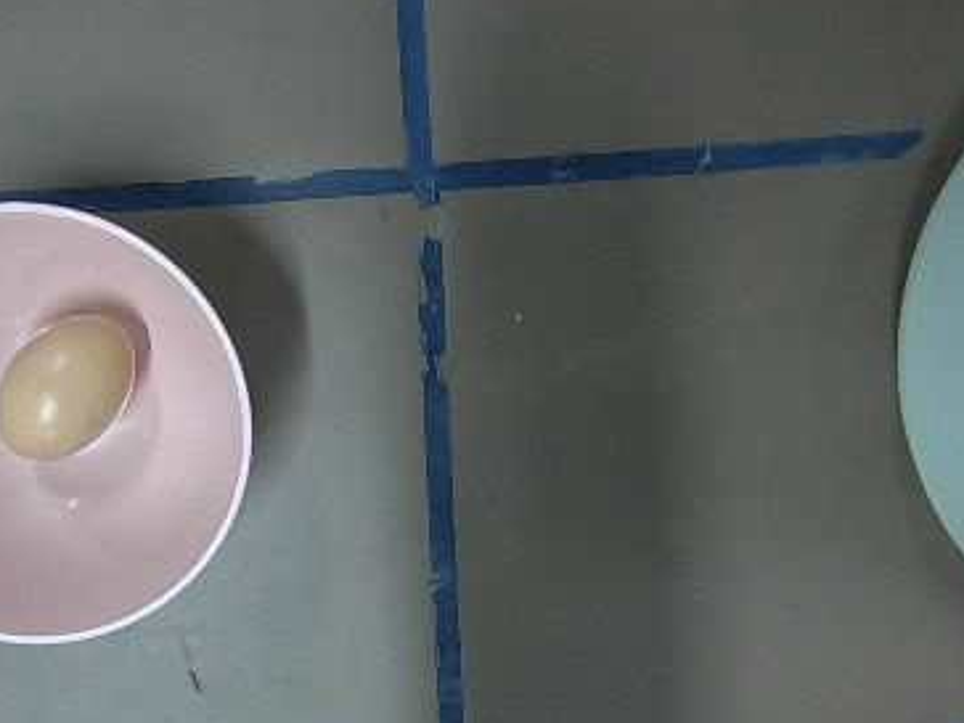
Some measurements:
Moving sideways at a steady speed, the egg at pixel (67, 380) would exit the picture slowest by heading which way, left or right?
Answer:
right
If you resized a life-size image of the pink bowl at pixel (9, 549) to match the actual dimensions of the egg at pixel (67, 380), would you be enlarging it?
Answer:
no
